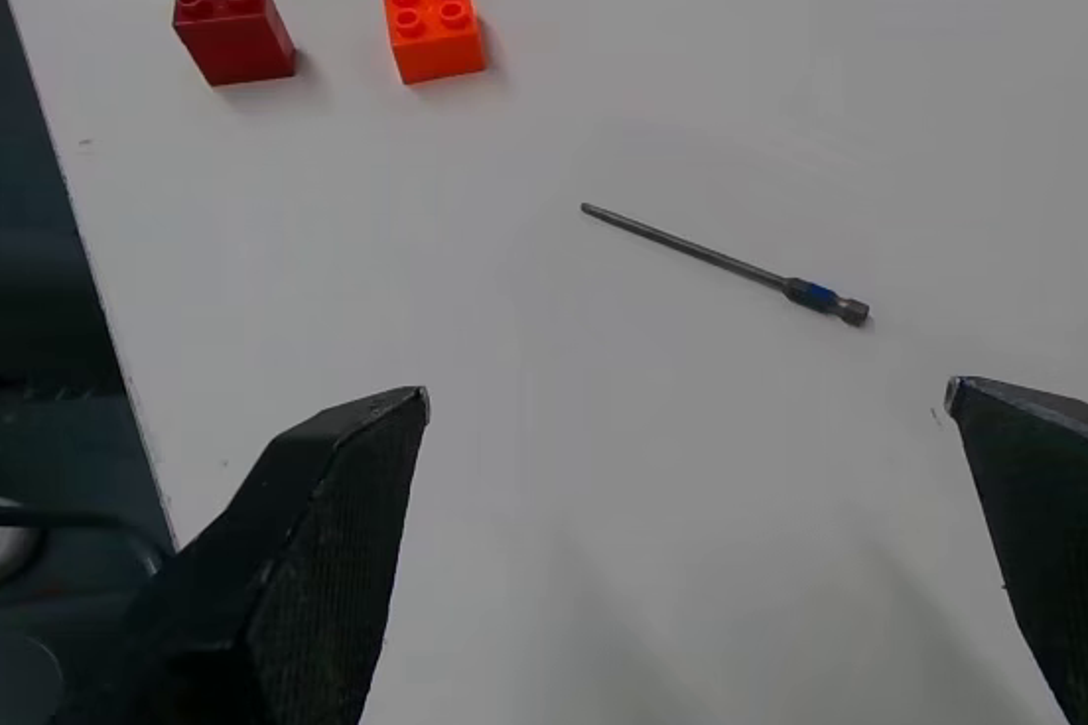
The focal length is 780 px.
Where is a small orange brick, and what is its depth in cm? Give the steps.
Location: (432, 22)
Edge pixels: (388, 35), (475, 17)
Span in pixels = sqrt((475 - 388)^2 + (35 - 17)^2) = 89 px
Physical span: about 3.1 cm
Depth = focal length * physical span / span in pixels = 780 * 3.1 / 89 = 27.2 cm
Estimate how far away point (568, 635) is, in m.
0.184
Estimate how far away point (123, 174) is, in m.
0.267
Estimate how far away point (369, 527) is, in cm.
8.1
